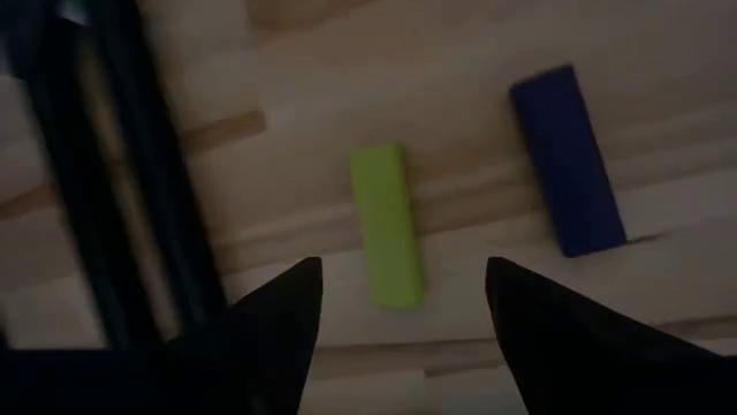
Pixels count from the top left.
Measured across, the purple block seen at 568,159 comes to 2.5 centimeters.
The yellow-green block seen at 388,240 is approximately 2.5 centimeters in width.
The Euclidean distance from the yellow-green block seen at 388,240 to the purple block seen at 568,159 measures 8.3 centimeters.
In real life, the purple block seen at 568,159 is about 7.4 centimeters long.
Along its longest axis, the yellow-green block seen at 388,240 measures 7.6 centimeters.
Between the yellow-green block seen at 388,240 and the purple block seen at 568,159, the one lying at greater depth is the yellow-green block.
